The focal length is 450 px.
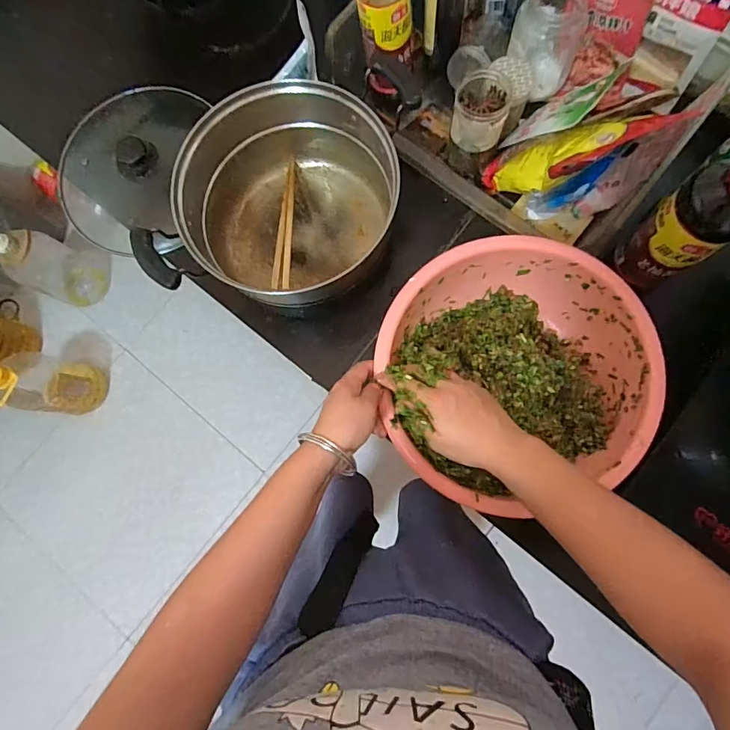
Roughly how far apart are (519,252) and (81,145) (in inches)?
25.15

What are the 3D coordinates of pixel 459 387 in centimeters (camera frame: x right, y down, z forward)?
(9.0, 2.2, 43.3)

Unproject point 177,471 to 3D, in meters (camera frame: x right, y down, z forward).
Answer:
(-0.580, 0.330, 1.400)

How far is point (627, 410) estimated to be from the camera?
1.622 feet

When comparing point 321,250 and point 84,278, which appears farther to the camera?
point 84,278

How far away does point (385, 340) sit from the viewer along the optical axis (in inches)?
19.72

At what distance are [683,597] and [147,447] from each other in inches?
55.57

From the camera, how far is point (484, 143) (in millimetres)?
544

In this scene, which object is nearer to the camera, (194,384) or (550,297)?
(550,297)

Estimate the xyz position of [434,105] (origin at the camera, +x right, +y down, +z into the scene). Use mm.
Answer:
(99, -371, 646)

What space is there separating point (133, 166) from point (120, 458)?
1066 millimetres

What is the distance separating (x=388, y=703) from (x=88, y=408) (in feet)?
4.587

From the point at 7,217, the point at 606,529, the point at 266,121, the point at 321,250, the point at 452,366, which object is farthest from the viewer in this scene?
the point at 7,217

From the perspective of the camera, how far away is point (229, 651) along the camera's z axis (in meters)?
0.328

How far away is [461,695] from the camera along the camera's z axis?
26.9 cm

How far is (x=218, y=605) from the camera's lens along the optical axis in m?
0.330

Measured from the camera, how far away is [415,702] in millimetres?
258

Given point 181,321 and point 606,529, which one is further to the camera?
point 181,321

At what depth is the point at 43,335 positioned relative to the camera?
56.20 inches

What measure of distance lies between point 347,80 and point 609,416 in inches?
22.84

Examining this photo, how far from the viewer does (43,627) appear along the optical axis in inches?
58.15

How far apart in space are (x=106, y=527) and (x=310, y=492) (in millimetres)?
1320

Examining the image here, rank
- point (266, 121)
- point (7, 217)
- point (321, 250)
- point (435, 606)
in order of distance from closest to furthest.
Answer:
point (435, 606) < point (266, 121) < point (321, 250) < point (7, 217)
